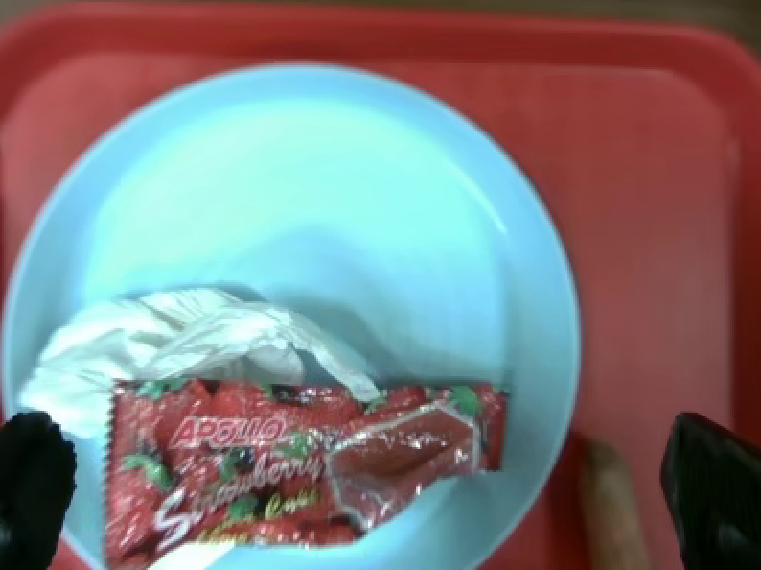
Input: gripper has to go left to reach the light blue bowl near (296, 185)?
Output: Yes.
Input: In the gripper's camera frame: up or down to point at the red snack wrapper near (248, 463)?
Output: Down.
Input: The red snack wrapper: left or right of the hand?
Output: Left.
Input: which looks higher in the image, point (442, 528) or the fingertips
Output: The fingertips.
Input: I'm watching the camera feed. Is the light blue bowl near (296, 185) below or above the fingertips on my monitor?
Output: Above.
